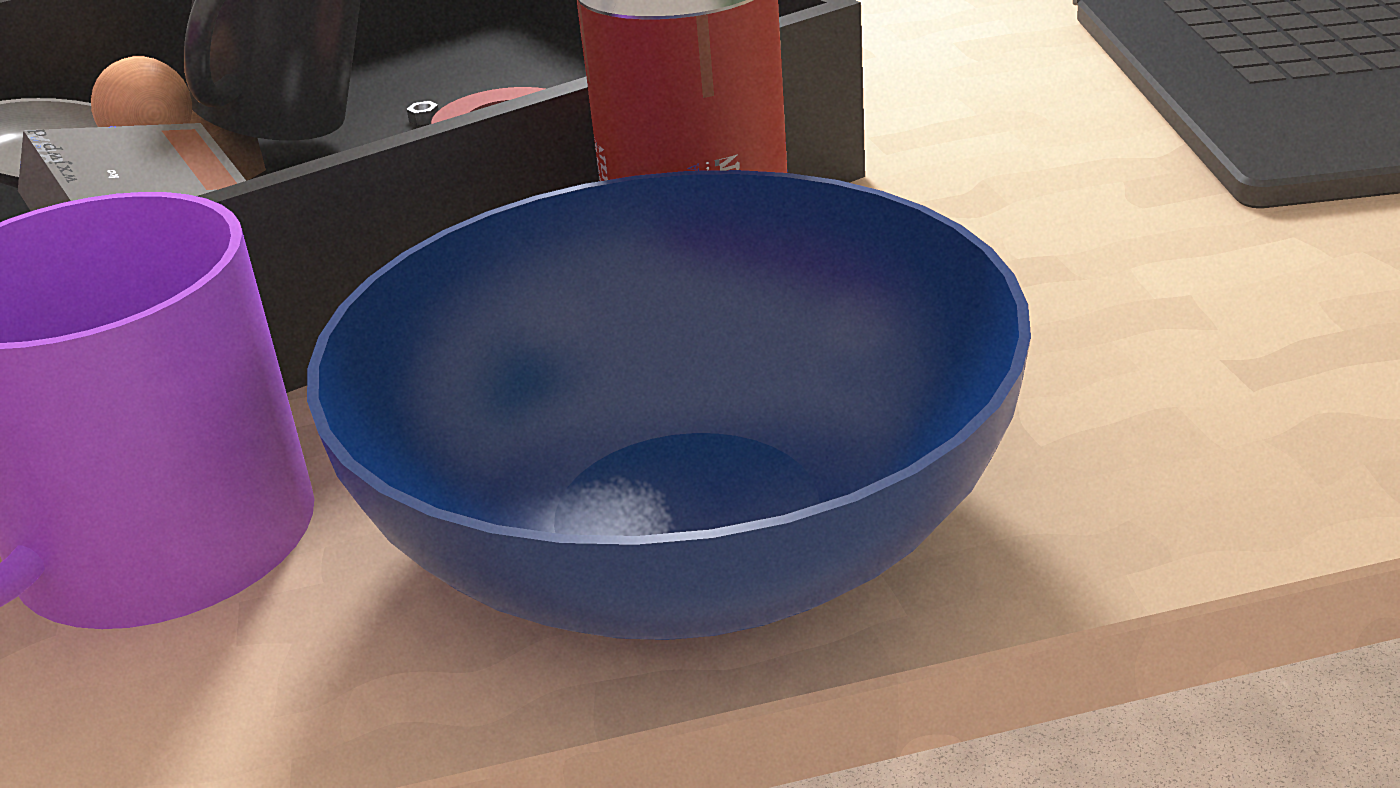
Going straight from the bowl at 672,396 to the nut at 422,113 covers 28.7 centimetres.
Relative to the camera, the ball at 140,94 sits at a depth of 61.3 centimetres.
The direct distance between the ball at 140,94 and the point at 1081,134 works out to 39.4 centimetres.
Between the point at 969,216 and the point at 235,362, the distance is 30.3 centimetres.
